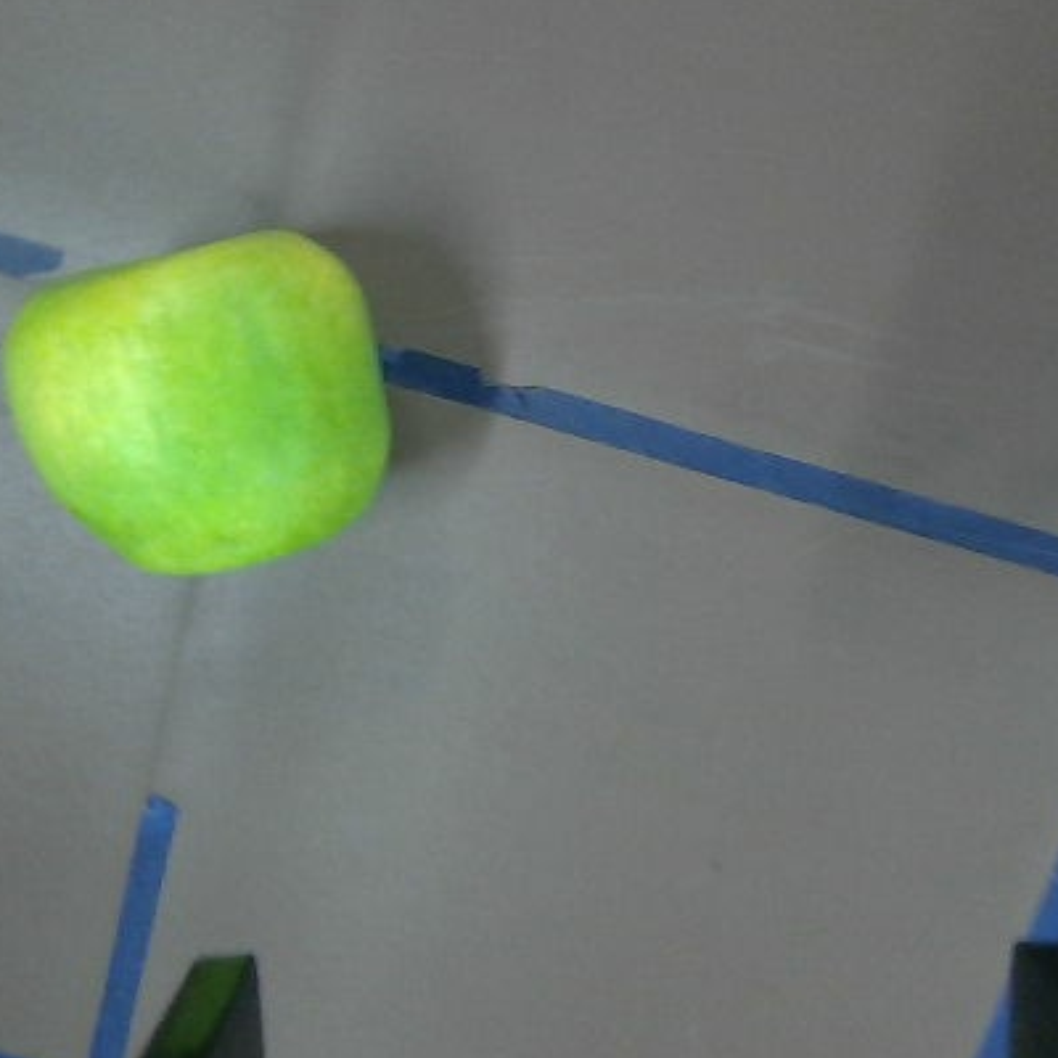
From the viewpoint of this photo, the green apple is 259 millimeters away.
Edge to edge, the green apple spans 77 millimeters.
